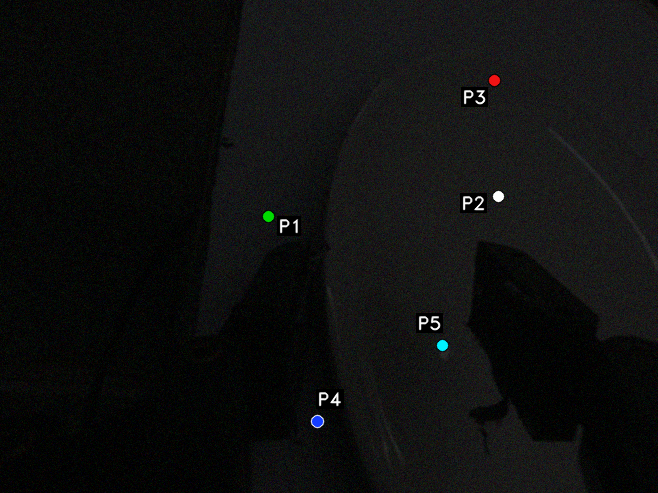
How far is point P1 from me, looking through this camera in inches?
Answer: 4.5
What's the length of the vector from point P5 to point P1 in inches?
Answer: 2.4
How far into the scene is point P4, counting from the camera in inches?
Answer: 4.0
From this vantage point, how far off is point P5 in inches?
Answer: 5.0
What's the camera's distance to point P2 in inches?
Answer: 6.4
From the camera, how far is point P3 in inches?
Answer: 7.0
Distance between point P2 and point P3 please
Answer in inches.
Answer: 2.0
